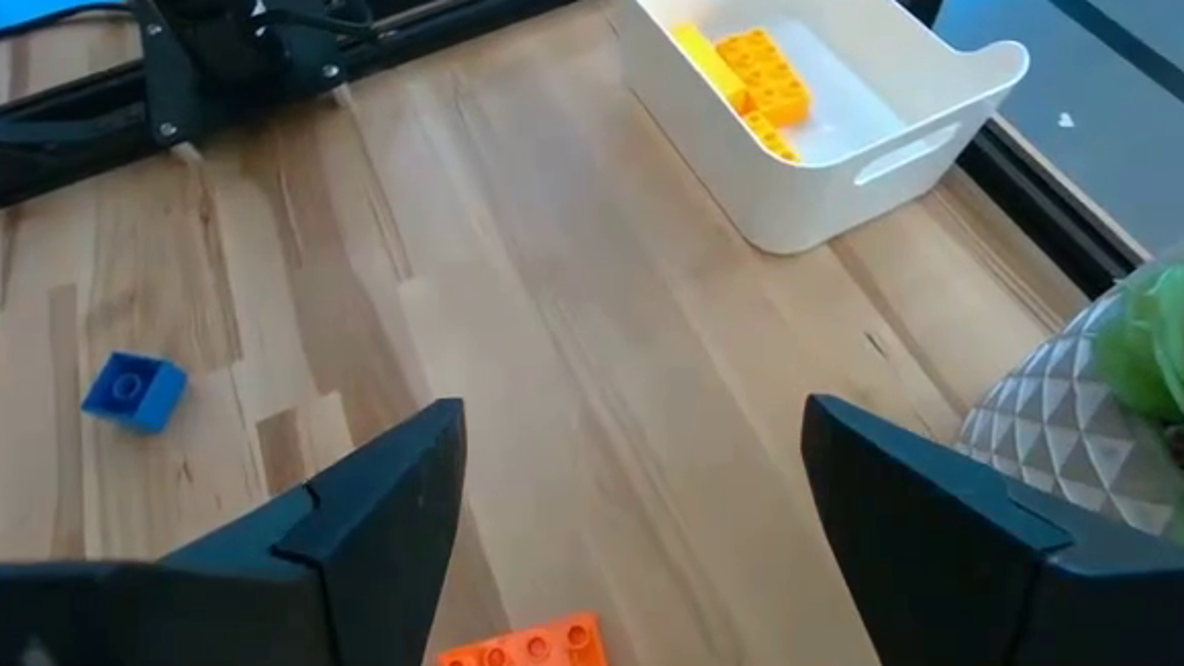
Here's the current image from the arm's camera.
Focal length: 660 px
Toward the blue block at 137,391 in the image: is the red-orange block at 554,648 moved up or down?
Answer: Up.
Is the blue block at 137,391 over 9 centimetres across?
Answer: No.
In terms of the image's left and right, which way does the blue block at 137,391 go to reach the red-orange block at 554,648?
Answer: Right.
